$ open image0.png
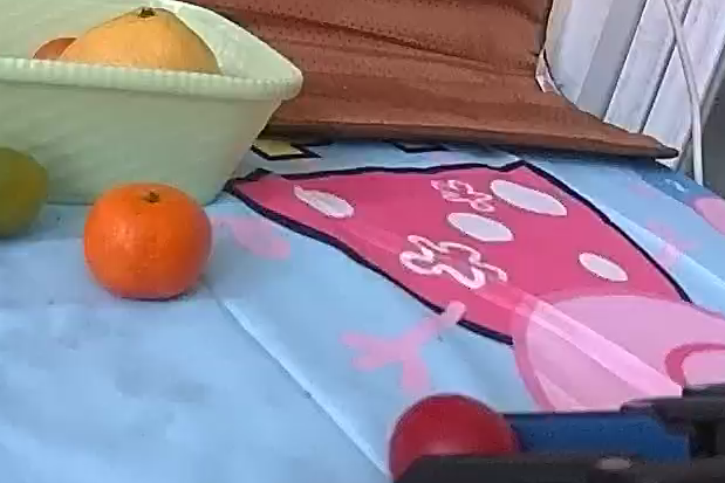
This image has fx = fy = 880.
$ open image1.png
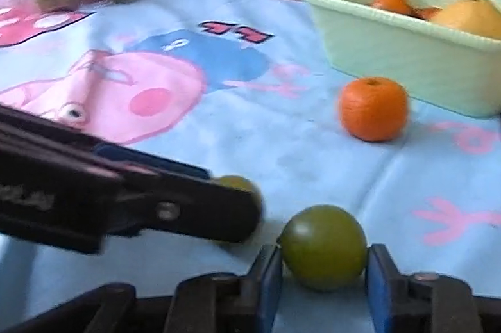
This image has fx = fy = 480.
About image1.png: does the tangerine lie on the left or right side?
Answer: Right
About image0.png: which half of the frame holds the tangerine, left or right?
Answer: Left
